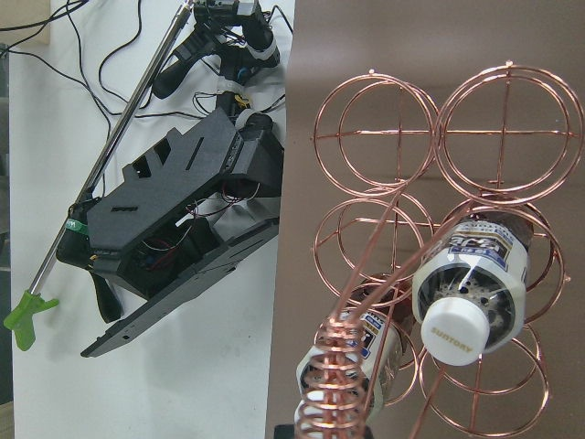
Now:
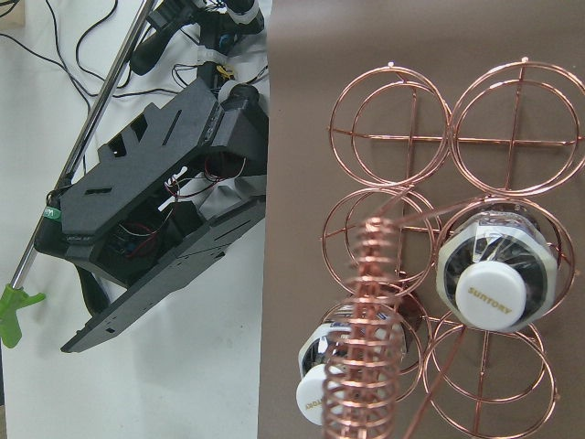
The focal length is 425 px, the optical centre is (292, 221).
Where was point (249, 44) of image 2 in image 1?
[265, 76]
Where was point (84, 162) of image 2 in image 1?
[104, 177]
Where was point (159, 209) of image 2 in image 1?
[176, 225]
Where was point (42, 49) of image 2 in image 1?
[65, 68]
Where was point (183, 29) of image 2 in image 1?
[203, 59]
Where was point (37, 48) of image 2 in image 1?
[60, 67]
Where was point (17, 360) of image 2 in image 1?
[28, 362]
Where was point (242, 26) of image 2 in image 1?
[260, 61]
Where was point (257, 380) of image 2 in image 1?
[262, 387]
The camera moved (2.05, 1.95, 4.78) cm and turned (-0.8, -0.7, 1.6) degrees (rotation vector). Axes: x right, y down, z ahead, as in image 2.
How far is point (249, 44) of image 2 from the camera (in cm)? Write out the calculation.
Match in image 1: (265, 76)
Lens distortion: small
Corrected for the turn = (265, 76) rotated by (0.8, 0.7, -1.6) degrees = (266, 70)
Parallax in y = 70 − 44 = 26 px
Pixels from centre = 70 − 221 = -151 px
Depth = (focal length × move down − pixels from centre × move ahead) ÷ parallax = (425 × 1.95 − (-151) × 4.78) ÷ 26 = (828.75 − (-721.78)) ÷ 26 = 1550.53 ÷ 26 = 59.6 cm
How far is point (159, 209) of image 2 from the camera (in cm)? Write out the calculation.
Match in image 1: (176, 225)
Lens distortion: small
Corrected for the turn = (176, 225) rotated by (0.8, 0.7, -1.6) degrees = (182, 222)
Parallax in x = 182 − 159 = 23 px
Pixels from centre = 182 − 292 = -110 px
Depth = (focal length × move right − pixels from centre × move ahead) ÷ parallax = (425 × 2.05 − (-110) × 4.78) ÷ 23 = (871.25 − (-525.8)) ÷ 23 = 1397.05 ÷ 23 = 60.7 cm
